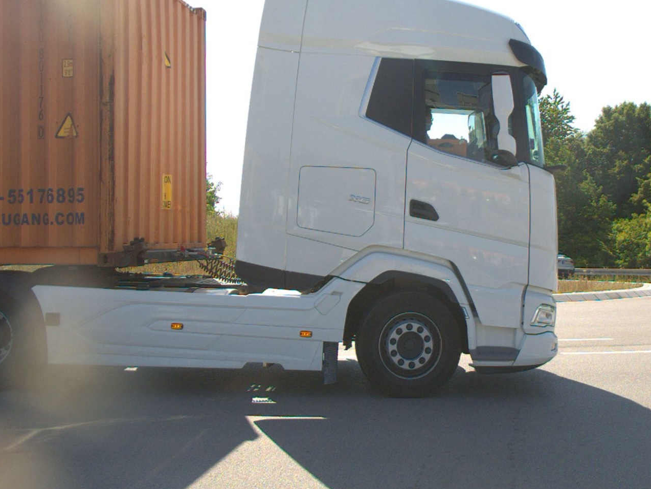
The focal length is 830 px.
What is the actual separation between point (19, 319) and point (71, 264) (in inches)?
26.4

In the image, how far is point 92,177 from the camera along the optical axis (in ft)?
26.6

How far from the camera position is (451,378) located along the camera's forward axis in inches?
337

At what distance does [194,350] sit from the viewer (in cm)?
778

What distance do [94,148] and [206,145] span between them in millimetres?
1235

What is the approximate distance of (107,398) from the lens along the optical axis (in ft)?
25.1

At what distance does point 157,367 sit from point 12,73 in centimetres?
298

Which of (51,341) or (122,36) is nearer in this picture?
(51,341)

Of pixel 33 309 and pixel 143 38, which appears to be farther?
pixel 143 38

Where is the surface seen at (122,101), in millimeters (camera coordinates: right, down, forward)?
(-2088, -1402, 8594)

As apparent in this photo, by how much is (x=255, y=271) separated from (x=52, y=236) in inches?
77.1

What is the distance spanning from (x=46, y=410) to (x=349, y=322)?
2.73 m

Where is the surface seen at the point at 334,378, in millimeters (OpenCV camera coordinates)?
(95, 1299, 8495)

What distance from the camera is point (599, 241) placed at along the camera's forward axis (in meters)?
51.0

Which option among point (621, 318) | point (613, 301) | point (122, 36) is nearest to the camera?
point (122, 36)

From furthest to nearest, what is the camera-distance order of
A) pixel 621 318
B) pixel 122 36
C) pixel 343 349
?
pixel 621 318 → pixel 122 36 → pixel 343 349

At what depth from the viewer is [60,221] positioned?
310 inches

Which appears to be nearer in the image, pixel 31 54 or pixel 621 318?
pixel 31 54

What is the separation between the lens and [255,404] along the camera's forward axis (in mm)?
7459

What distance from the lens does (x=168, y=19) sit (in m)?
9.95

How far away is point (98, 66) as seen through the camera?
817 cm

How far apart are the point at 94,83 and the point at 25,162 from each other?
0.96 m

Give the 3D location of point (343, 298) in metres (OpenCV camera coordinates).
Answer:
(0.17, 0.48, 7.76)
